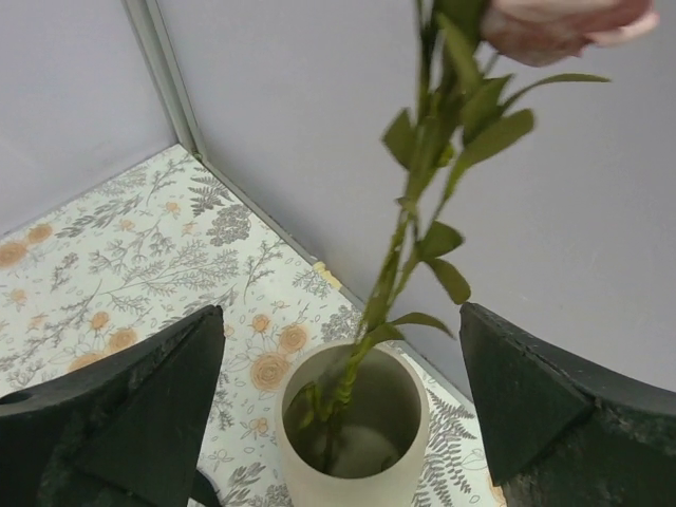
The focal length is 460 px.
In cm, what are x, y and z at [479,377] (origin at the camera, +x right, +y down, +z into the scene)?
(4.0, 3.5, 12.8)

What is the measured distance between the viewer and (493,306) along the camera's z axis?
13.91 inches

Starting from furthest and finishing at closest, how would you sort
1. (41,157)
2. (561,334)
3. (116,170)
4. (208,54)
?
(116,170), (41,157), (208,54), (561,334)

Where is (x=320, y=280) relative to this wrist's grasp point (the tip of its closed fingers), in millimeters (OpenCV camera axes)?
(-20, 10, 358)

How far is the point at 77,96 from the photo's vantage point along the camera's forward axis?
0.537 m

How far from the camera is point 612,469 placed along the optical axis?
0.064m

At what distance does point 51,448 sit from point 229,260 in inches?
18.56

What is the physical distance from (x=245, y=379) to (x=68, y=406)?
1.275ft

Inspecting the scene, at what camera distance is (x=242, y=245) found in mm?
540

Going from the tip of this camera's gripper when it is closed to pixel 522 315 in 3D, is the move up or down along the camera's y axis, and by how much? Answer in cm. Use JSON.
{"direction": "down", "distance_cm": 2.5}

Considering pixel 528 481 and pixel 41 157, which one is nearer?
pixel 528 481

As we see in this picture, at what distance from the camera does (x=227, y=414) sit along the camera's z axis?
42.2 centimetres

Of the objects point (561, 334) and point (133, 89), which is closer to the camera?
point (561, 334)

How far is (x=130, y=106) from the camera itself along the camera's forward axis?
58.8 cm

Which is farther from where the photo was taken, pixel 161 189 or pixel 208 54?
pixel 161 189

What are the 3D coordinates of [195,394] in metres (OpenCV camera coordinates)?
(-0.038, 0.038, 0.122)

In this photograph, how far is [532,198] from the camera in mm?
268

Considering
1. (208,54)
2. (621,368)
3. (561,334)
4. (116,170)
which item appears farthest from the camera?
(116,170)

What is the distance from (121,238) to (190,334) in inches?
19.14

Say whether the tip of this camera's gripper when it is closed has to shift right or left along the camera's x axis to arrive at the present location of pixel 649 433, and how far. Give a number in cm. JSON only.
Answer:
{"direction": "right", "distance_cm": 3.8}

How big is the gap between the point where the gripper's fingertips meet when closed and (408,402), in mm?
116

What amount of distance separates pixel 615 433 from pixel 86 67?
0.614 meters

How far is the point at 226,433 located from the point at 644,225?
362mm

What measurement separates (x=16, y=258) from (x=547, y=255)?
1.866ft

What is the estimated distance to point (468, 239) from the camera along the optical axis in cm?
33.2

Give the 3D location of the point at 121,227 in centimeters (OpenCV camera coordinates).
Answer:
(-26.5, -3.1, 56.1)

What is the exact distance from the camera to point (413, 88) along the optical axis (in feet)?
0.953
